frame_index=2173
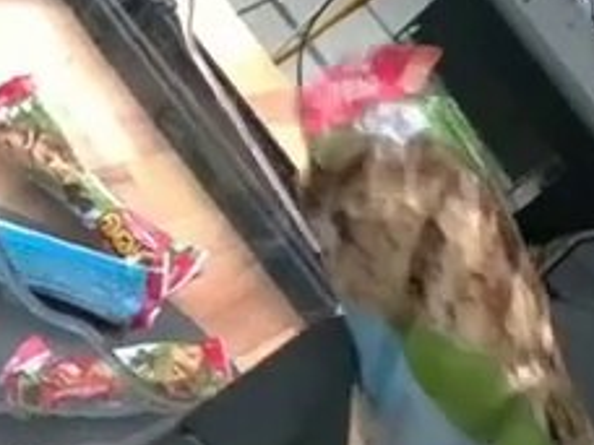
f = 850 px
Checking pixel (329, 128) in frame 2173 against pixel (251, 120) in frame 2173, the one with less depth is pixel (329, 128) in frame 2173.
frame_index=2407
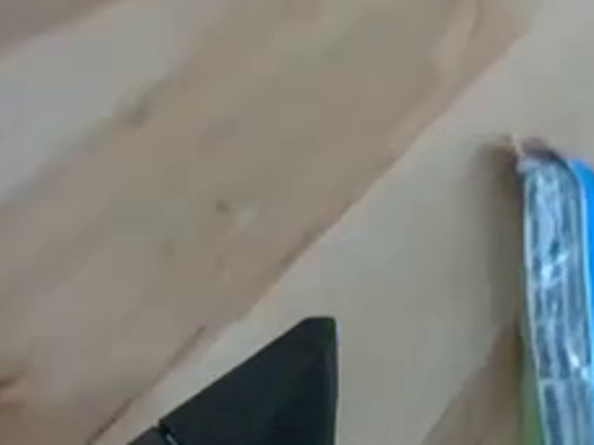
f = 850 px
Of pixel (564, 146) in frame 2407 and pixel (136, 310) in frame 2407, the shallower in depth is pixel (136, 310) in frame 2407.
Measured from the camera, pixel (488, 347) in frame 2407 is 180 mm away.
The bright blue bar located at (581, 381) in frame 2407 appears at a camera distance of 160 mm.
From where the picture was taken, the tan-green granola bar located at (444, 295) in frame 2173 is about 98 mm away.
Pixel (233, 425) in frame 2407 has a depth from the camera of 76 mm.
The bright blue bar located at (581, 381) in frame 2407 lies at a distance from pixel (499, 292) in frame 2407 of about 30 mm.
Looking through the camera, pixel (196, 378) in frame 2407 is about 156 mm away.
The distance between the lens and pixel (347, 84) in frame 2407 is 182 mm.
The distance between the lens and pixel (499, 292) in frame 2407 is 184 mm.
